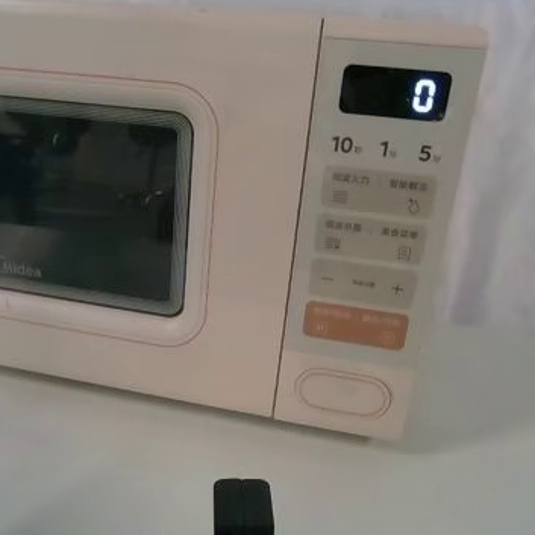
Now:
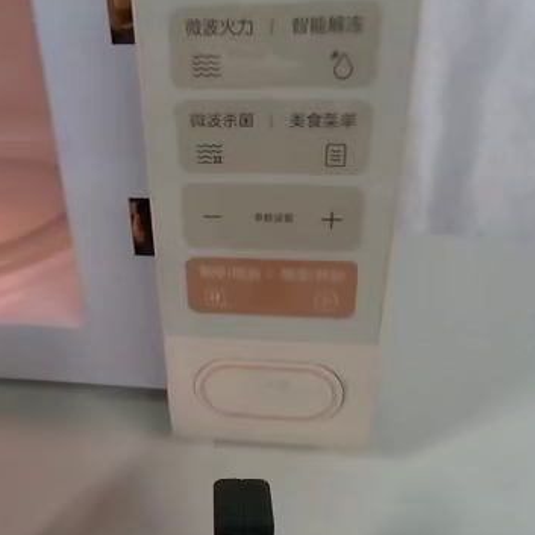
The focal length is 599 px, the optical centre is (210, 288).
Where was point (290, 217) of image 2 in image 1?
[373, 284]
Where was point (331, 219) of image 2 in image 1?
[397, 288]
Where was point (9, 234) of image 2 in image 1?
hidden
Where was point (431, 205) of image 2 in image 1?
[454, 304]
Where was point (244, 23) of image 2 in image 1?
[364, 178]
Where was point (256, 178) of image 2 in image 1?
[357, 259]
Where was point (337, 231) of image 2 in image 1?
[399, 295]
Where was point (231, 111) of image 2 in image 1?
[349, 221]
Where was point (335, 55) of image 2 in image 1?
[410, 200]
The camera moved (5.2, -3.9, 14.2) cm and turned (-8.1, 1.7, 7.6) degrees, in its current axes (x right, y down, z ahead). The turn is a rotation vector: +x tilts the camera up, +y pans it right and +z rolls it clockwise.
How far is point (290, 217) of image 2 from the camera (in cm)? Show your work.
In image 1: (373, 284)
Lens distortion: small
Without the rotation = (373, 284) rotated by (8.1, -1.7, -7.6) degrees = (349, 179)
Parallax in x = 349 - 290 = 59 px
Pixels from centre = 349 - 210 = 139 px
Depth = (focal length × move right - pixels from centre × move ahead) / parallax = (599 × 5.2 - 139 × 14.2) / 59 = (3114.8 - 1973.8) / 59 = 1141 / 59 = 19.3 cm
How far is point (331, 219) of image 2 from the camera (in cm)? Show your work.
In image 1: (397, 288)
Lens distortion: small
Without the rotation = (397, 288) rotated by (8.1, -1.7, -7.6) degrees = (373, 180)
Parallax in x = 373 - 331 = 42 px
Pixels from centre = 373 - 210 = 163 px
Depth = (focal length × move right - pixels from centre × move ahead) / parallax = (599 × 5.2 - 163 × 14.2) / 42 = (3114.8 - 2314.6) / 42 = 800.2 / 42 = 19.1 cm
